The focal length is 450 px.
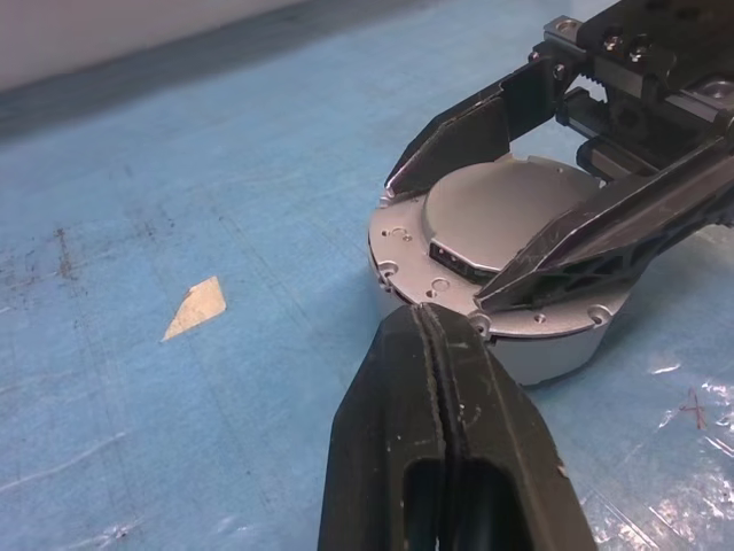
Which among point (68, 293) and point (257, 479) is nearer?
point (257, 479)

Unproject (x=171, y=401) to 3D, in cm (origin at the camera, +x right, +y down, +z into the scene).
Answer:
(-7.3, 4.6, 16.8)

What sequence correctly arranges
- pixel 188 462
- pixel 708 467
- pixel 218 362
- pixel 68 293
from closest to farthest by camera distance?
pixel 708 467, pixel 188 462, pixel 218 362, pixel 68 293

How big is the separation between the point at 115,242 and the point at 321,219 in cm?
11.4

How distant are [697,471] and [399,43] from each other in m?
0.398

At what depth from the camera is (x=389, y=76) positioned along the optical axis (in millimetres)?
361

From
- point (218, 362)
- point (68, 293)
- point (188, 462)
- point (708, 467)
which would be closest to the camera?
point (708, 467)

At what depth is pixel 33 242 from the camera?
0.834ft

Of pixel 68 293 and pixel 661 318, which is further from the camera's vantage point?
pixel 68 293

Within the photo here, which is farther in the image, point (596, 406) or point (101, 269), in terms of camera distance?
point (101, 269)

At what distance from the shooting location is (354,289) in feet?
0.648

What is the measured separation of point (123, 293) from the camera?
214mm

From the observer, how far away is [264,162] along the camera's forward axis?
0.287 metres

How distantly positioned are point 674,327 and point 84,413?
0.219 meters

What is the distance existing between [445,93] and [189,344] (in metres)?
0.248

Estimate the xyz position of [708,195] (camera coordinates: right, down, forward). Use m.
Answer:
(0.085, -0.021, 0.112)

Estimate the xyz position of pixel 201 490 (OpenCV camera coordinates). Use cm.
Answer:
(-5.3, 6.7, 14.3)

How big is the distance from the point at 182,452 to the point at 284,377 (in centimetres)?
4.2

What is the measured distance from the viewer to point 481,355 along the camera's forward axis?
0.073m

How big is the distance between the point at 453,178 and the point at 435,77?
0.218 metres

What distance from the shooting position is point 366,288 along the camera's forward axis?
0.646 ft

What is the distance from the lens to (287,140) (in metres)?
0.303

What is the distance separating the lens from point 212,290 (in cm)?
20.8
